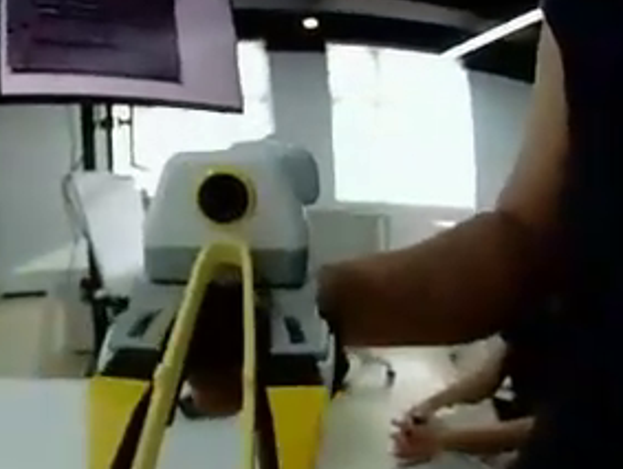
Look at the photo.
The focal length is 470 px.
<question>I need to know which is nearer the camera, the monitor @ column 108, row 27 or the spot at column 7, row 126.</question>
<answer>The monitor @ column 108, row 27.</answer>
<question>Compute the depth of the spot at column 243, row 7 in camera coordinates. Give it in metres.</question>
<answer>3.815m.</answer>
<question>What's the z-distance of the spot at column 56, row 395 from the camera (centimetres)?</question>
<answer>68.0cm.</answer>
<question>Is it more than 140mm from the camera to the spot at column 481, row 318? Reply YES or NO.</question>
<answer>YES.</answer>
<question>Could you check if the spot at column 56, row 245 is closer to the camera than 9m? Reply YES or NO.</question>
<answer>YES.</answer>
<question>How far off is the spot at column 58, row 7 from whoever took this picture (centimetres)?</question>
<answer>72.8cm.</answer>
